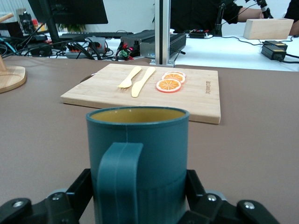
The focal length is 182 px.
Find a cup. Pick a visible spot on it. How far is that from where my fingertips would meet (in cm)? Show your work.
Where the fingertips would meet: pixel (139, 182), depth ~ 16.4 cm
Cup: pixel (140, 139), depth ~ 10.3 cm
Ahead = object depth - fingertip depth = 10.3 - 16.4 = -6.1 cm
Right of the fingertips ~ 0.5 cm
Down from the fingertips ~ -4.8 cm
Straight-line distance = sqrt(ahead**2 + right**2 + down**2) = sqrt((-6.1)**2 + 0.5**2 + (-4.8)**2) = 7.8 cm
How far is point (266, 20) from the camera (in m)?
0.933
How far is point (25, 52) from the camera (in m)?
0.786
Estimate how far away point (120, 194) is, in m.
0.093
